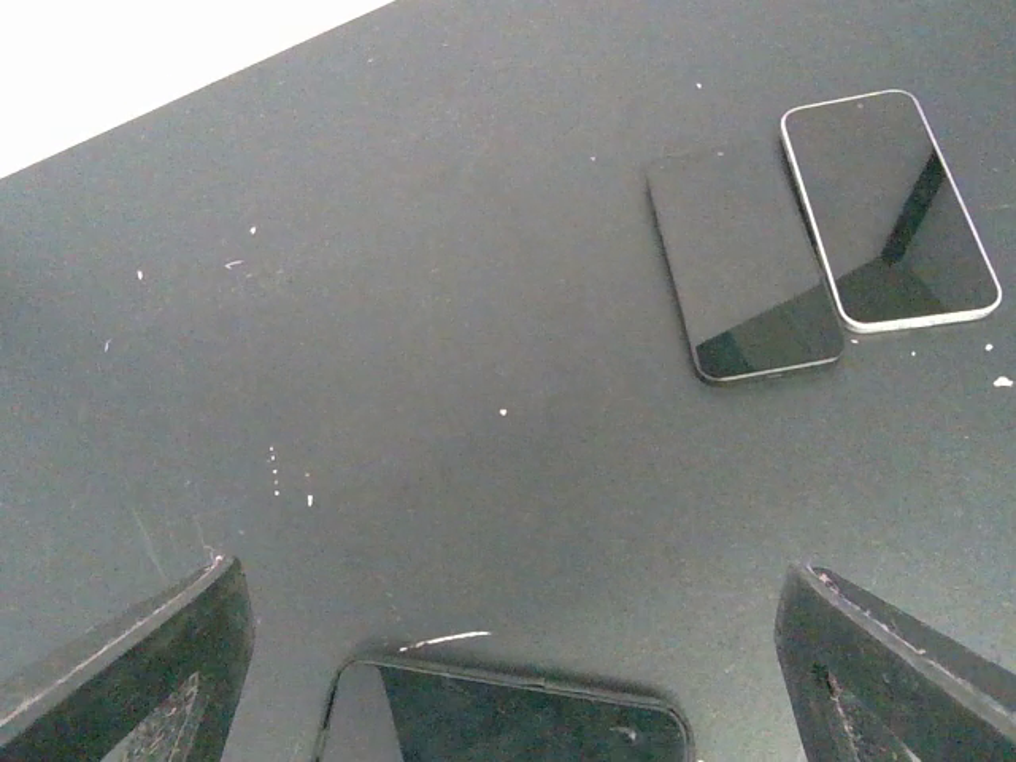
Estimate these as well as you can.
Planning a pinch grasp: is the phone at pixel (897, 242) narrower than the 10cm finger gap?
[A] Yes
[B] No
Answer: [A] Yes
How far is the phone at pixel (897, 242) from where the picture was taken?
[A] 15.3cm
[B] 30.9cm
Answer: [B] 30.9cm
